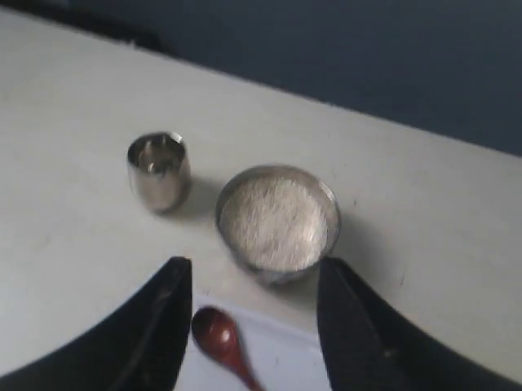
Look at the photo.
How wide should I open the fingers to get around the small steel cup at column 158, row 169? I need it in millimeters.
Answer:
I'd put it at 70 mm.
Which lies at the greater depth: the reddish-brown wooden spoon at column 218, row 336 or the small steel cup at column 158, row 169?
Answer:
The small steel cup, I'd say.
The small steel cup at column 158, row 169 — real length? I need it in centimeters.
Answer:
Roughly 10.0 cm.
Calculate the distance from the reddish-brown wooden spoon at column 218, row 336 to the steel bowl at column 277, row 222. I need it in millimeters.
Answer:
~138 mm
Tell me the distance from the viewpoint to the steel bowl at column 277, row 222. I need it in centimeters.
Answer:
The camera is 46.9 cm from the steel bowl at column 277, row 222.
